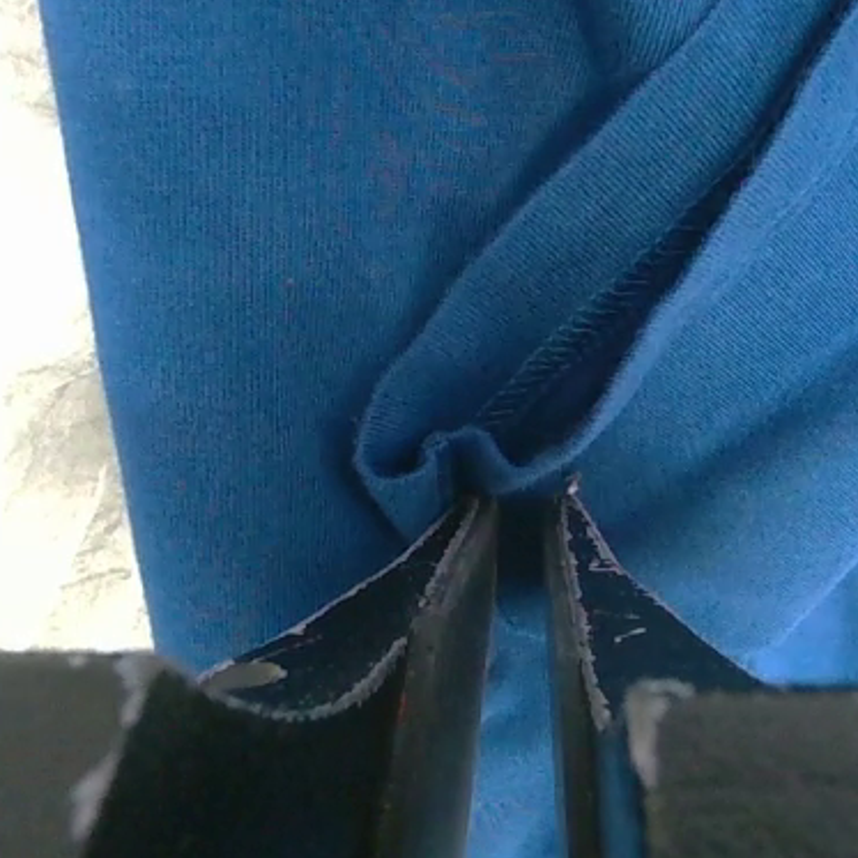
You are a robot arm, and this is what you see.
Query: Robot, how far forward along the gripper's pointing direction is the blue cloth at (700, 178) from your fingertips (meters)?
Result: 0.022 m.
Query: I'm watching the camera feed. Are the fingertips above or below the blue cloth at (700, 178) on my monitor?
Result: Below.
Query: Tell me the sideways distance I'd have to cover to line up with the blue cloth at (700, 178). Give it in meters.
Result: 0.026 m to the right.
